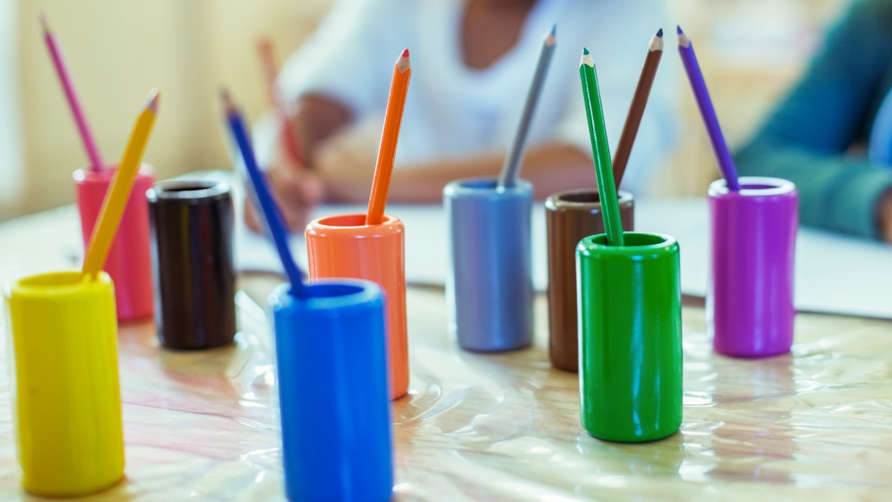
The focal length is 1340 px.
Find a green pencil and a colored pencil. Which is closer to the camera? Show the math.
Green pencil: at (601, 151), depth ≈ 58.9 cm
Colored pencil: at (263, 196), depth ≈ 52.0 cm
Compare the depths: 52.0 < 58.9
Closer to the camera: colored pencil
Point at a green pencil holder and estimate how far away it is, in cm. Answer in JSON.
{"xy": [630, 336], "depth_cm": 58.7}
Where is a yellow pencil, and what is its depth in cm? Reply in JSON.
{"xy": [120, 189], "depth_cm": 55.9}
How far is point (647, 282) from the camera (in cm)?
58.4
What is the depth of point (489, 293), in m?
0.73
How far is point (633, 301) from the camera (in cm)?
58.4
